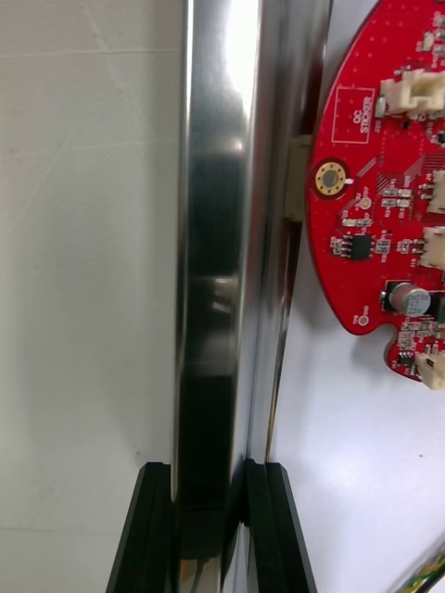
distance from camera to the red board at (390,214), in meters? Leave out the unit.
0.074
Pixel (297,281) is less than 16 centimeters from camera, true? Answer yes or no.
yes
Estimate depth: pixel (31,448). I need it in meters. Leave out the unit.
0.105
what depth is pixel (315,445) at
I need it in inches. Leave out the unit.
4.1
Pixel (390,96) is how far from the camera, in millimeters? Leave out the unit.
65
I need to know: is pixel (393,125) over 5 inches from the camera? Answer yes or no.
no
